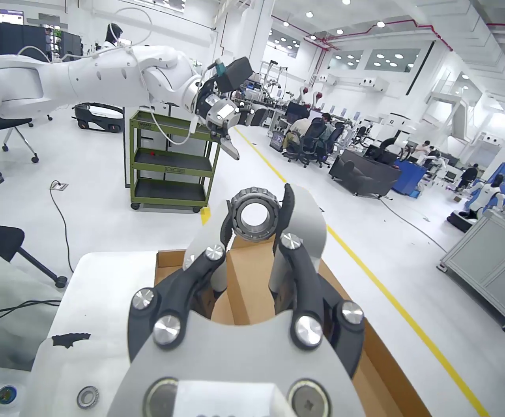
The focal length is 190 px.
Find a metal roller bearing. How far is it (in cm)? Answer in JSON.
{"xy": [247, 196], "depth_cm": 12.1}
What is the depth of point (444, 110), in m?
4.446
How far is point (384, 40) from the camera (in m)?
5.115
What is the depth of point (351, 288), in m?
1.460
